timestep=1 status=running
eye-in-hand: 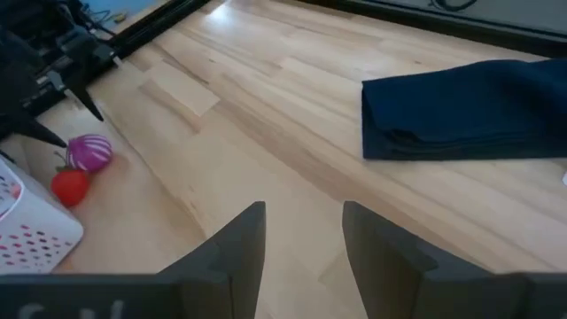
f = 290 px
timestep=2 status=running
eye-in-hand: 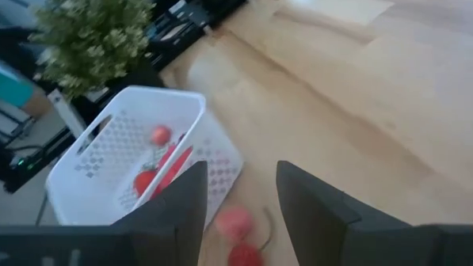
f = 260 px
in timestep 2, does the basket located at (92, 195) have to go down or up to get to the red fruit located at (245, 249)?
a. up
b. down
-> b
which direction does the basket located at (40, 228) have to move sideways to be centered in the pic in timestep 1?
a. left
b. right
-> b
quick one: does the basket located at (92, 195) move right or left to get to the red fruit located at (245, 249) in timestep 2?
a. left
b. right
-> b
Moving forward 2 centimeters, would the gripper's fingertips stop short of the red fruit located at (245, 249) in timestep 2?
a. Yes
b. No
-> a
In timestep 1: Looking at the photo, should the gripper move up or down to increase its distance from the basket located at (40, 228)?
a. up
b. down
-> a
